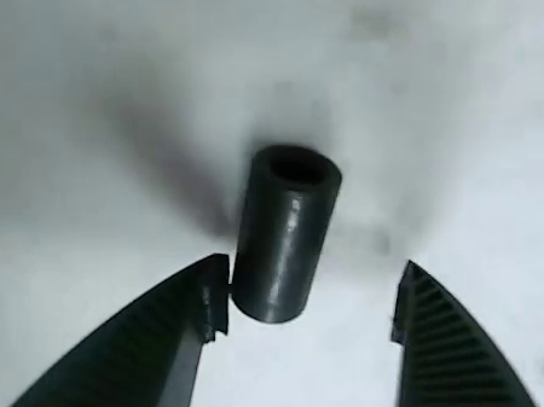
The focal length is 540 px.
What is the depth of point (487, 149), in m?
0.130
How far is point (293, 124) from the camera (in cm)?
13.0
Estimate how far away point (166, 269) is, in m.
0.159
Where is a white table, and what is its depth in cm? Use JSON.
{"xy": [11, 89], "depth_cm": 12.9}
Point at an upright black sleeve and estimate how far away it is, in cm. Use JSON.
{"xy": [284, 233], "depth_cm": 13.0}
